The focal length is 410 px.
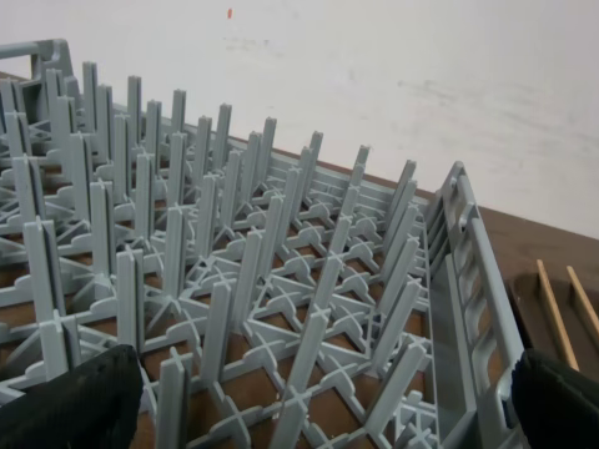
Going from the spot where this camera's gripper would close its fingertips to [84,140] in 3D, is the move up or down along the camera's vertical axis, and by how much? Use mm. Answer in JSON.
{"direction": "up", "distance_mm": 98}

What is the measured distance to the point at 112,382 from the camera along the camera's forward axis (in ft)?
0.285

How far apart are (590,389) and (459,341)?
0.220 m

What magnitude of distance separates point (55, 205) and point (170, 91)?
30.2 cm

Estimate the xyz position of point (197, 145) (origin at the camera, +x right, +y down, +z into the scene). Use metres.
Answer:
(-0.102, -0.081, 0.421)

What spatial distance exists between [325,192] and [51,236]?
0.325 metres

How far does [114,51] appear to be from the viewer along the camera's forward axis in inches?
23.21

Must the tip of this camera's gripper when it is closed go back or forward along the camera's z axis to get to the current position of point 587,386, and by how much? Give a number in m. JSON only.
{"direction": "back", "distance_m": 0.026}

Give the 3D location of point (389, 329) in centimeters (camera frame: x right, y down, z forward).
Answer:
(6.2, 7.2, 27.2)

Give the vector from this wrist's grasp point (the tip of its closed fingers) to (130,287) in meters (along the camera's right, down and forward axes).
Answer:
(-0.098, 0.001, 0.134)

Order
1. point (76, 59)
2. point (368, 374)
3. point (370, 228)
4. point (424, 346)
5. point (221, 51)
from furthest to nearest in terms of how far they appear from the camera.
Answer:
point (76, 59) → point (221, 51) → point (370, 228) → point (424, 346) → point (368, 374)

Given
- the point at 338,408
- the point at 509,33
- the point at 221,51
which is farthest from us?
the point at 221,51

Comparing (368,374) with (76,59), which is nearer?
(368,374)

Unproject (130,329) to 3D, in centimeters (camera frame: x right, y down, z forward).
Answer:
(-9.9, 6.2, 24.6)

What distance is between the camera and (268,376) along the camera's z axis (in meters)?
0.272

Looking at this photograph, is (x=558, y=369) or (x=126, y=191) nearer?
(x=558, y=369)

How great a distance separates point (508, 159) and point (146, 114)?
1.601ft

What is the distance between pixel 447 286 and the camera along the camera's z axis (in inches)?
13.10

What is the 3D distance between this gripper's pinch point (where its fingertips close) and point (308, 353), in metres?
0.131

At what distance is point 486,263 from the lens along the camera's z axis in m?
0.279

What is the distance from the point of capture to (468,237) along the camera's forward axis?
336mm

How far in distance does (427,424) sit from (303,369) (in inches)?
4.03

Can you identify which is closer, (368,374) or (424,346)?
(368,374)

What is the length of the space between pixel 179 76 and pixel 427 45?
0.347m

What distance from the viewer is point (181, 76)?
23.27 inches

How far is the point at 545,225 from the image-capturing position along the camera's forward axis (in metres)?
0.607

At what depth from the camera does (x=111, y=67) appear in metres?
0.603
